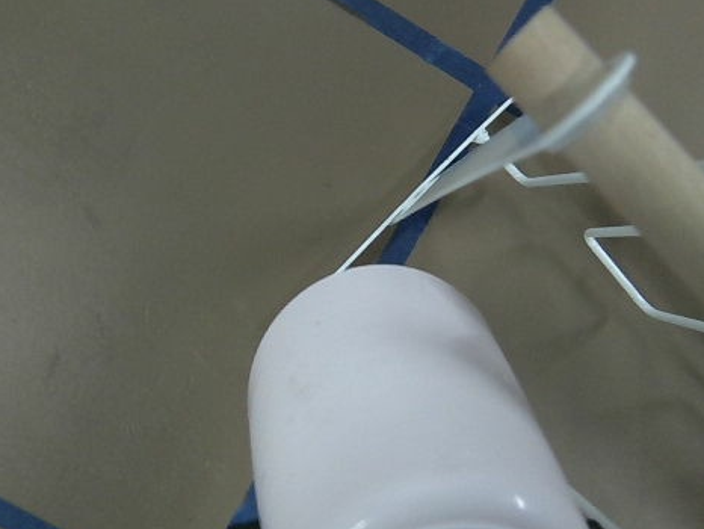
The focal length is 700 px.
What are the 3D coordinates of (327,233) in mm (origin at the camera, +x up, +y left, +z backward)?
(12, 10, -272)

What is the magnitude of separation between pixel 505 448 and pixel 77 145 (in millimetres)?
210

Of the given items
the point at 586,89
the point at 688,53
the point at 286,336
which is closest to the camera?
the point at 586,89

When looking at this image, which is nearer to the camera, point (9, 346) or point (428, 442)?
point (428, 442)

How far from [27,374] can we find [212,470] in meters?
0.078

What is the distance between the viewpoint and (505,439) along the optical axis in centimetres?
12.2

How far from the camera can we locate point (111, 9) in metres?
0.269

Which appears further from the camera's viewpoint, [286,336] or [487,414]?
[286,336]

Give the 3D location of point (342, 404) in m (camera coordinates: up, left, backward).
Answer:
(-0.026, 0.002, -0.129)

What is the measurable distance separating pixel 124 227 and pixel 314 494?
0.177 metres

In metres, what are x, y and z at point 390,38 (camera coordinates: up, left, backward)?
(0.088, -0.015, -0.276)

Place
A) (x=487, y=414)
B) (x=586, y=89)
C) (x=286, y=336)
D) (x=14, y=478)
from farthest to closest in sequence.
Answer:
1. (x=14, y=478)
2. (x=286, y=336)
3. (x=487, y=414)
4. (x=586, y=89)

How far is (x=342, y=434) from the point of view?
123 millimetres

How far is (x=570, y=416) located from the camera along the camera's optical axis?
277 mm

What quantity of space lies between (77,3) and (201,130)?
65 mm

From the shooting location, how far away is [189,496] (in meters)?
0.266

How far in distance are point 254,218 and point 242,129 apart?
34 millimetres

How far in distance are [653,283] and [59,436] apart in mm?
240

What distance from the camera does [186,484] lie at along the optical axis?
26.6 centimetres

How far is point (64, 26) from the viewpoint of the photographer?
267 mm

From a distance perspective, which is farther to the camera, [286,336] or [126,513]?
[126,513]

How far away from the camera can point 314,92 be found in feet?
0.896

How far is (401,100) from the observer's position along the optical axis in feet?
0.904
